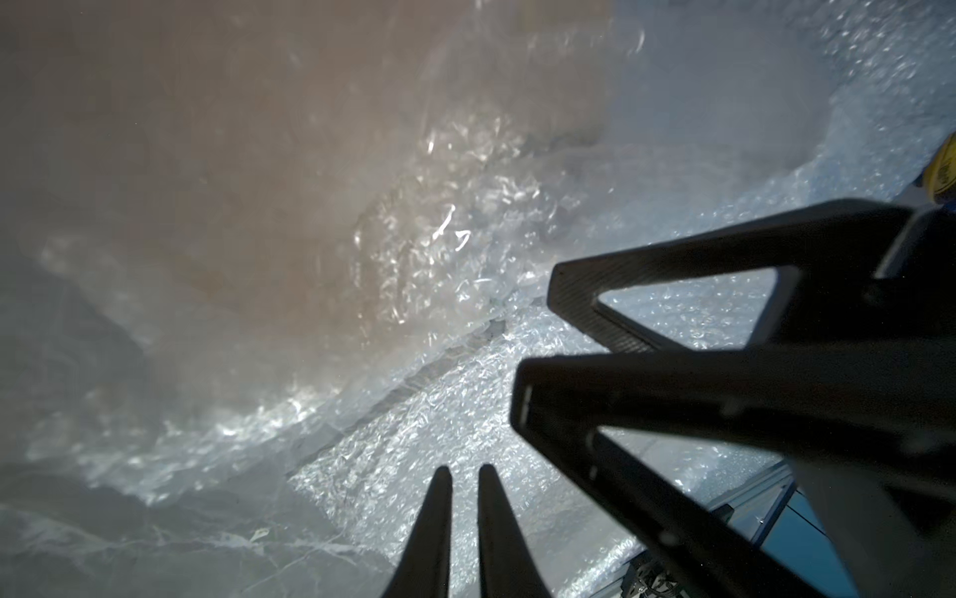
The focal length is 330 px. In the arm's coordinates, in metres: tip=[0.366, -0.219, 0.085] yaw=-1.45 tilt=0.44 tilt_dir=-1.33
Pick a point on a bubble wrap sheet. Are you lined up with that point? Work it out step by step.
Bubble wrap sheet: pixel (303, 190)
Where the gripper would land: (403, 354)
Offset right in the image: about -0.029 m
Offset up in the image: about 0.070 m
Image right, in the arm's axes = (cos(yaw), sin(yaw)) = (cos(-1.45), sin(-1.45)) = (0.121, -0.993)
Image up, in the arm's axes = (-sin(yaw), cos(yaw)) = (0.993, 0.121)
Move = offset right * image right + offset up * image up = -0.029 * (0.121, -0.993) + 0.070 * (0.993, 0.121) = (0.066, 0.037) m
Target = tip + move = (0.366, -0.219) + (0.066, 0.037) = (0.432, -0.182) m
Length of the move = sqrt(0.066^2 + 0.037^2) = 0.076 m
Lined up (within 0.02 m)? 0.076 >= 0.02, so no
